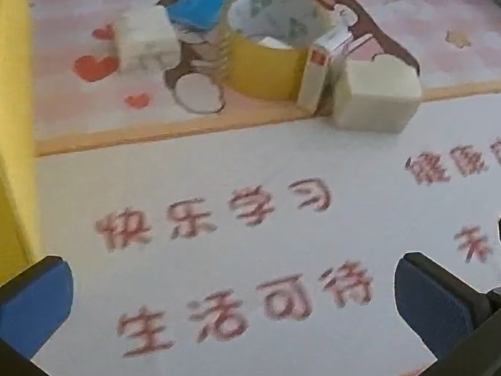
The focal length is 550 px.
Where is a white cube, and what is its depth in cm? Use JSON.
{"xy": [145, 39], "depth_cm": 38.6}
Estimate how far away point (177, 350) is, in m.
0.249
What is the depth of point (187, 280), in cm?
27.8
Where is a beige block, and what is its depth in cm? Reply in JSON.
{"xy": [377, 95], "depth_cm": 34.6}
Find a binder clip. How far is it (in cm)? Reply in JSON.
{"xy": [200, 9], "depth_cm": 45.5}
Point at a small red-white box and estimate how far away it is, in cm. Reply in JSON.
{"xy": [322, 65], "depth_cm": 35.5}
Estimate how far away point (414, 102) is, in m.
0.351
